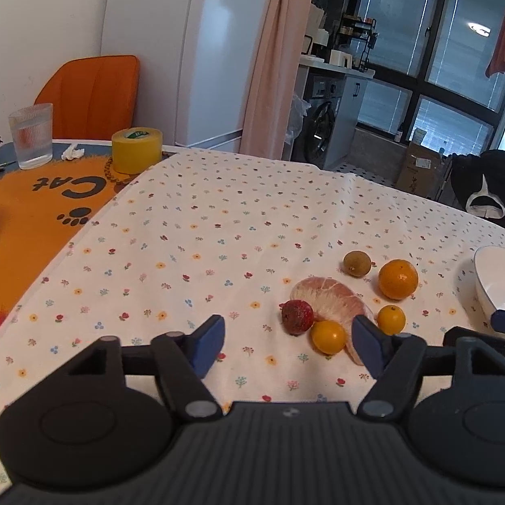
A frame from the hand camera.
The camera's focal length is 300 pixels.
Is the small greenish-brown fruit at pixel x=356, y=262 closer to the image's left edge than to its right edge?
no

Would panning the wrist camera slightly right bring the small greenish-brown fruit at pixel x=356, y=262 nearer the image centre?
yes

